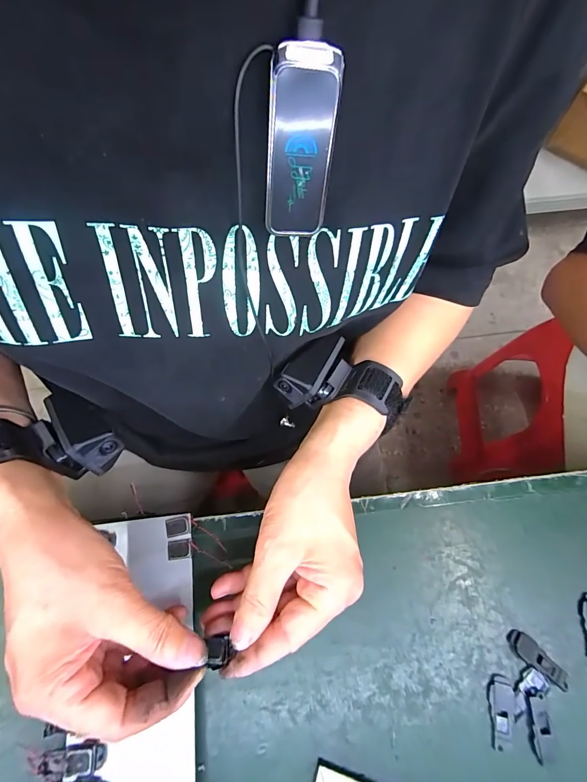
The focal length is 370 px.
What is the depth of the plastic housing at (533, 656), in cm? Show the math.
Endpoints: (509, 631), (567, 690)
True size ~ 5.7 cm
Size in the image = sqrt((567 - 509)**2 + (690 - 631)**2) = 83 px
Distance = focal length * true size / size in the image = 370 * 5.7 / 83 = 25.4 cm
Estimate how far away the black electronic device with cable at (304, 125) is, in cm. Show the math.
Endpoints: (310, 40), (290, 236)
True size ~ 8.1 cm
Size in the image = sqrt((310 - 290)**2 + (236 - 40)**2) = 197 px
Distance = focal length * true size / size in the image = 370 * 8.1 / 197 = 15.2 cm
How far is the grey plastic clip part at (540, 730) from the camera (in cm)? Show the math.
Endpoints: (534, 696), (546, 764)
True size ~ 4.5 cm
Size in the image = sqrt((546 - 534)**2 + (764 - 696)**2) = 69 px
Distance = focal length * true size / size in the image = 370 * 4.5 / 69 = 24.1 cm
